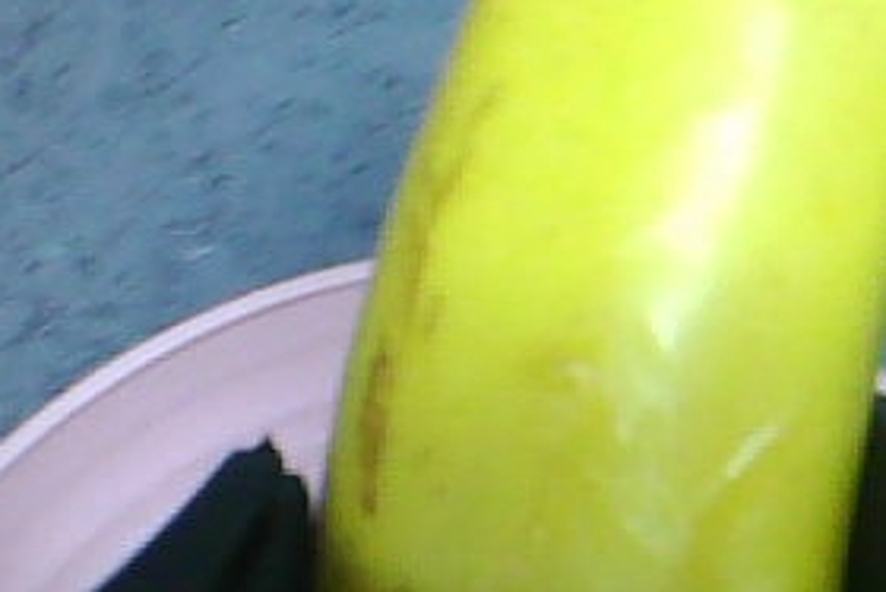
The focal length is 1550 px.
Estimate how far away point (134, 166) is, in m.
0.266
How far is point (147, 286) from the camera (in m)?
0.256
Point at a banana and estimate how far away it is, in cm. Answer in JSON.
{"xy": [653, 223], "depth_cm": 10.1}
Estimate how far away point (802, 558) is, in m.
0.104
